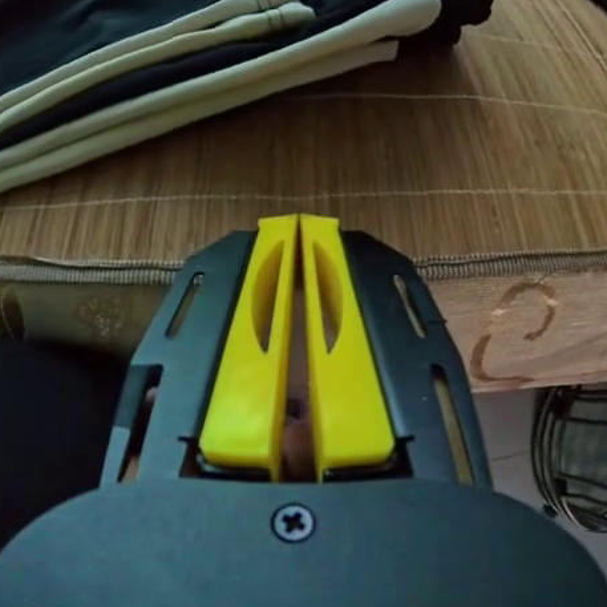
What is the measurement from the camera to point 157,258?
0.219 metres

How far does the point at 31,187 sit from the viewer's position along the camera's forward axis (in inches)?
9.18

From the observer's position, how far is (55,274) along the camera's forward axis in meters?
0.217

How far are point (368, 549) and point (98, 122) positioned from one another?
26.2 centimetres

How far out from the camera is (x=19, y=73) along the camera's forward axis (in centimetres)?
24.3

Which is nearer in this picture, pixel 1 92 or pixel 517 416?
pixel 1 92

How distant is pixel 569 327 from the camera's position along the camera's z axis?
24.1 cm

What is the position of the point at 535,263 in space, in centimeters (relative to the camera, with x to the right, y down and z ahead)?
(15.3, -2.2, 21.5)

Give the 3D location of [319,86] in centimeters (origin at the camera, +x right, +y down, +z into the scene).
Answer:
(1.2, -16.2, 24.8)

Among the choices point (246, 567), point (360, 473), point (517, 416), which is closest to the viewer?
point (246, 567)

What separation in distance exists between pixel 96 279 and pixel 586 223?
343mm

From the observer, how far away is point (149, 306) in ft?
0.730

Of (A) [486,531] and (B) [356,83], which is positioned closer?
(A) [486,531]

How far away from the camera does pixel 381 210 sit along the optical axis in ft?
0.737

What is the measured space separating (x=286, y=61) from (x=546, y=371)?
12.40 inches

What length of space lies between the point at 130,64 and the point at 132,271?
0.140m

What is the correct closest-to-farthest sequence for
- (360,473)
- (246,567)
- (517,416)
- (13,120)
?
1. (246,567)
2. (360,473)
3. (13,120)
4. (517,416)

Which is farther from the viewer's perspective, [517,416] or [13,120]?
[517,416]

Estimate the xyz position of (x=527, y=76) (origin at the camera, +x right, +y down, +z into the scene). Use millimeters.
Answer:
(202, -194, 251)

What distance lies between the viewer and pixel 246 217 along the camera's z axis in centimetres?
22.3

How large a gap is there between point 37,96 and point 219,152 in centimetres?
14.8

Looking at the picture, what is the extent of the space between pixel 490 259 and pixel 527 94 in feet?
0.545

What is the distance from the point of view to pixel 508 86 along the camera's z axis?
0.248 metres
